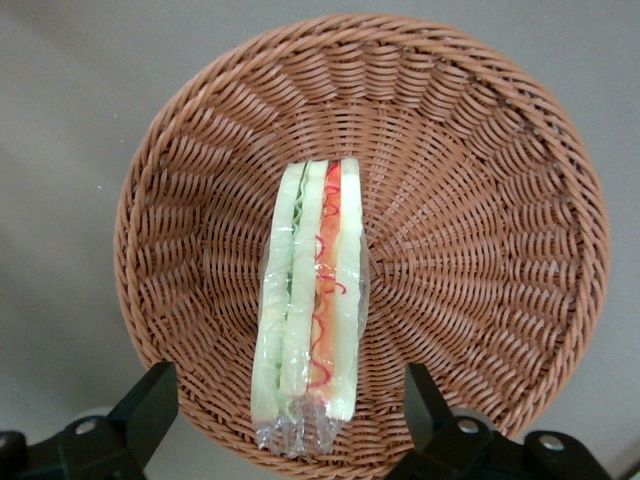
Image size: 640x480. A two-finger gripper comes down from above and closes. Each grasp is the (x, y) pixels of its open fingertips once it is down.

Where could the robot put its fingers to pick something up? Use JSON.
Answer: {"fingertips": [[225, 343], [391, 372]]}

